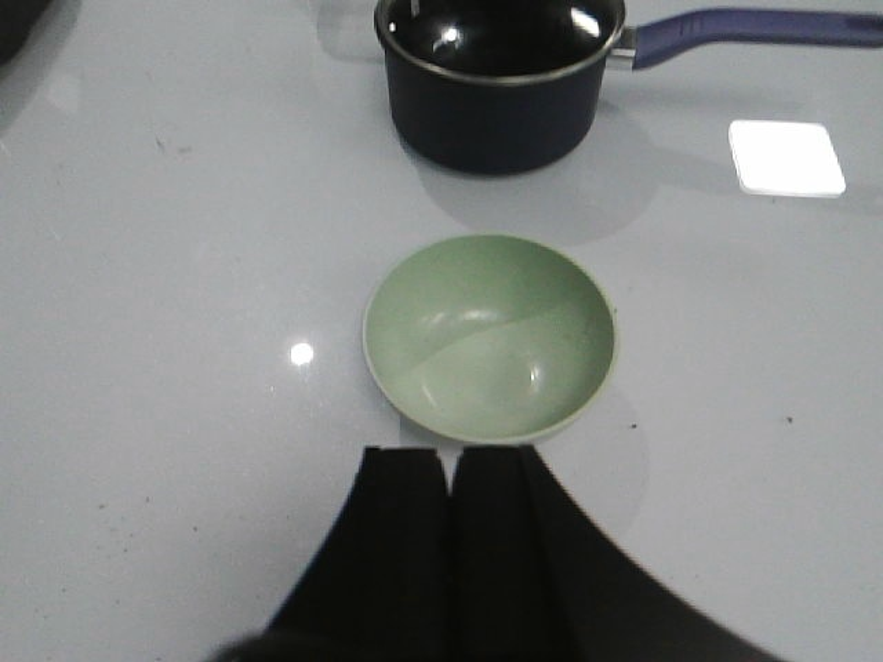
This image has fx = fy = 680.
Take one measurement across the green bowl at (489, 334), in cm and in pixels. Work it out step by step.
True size ≈ 13.5 cm
Edge pixels: (363, 339), (614, 339)
Size in the image = 614 − 363 = 251 px
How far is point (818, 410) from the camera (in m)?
0.39
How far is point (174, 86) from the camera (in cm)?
56.6
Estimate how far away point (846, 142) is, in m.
0.52
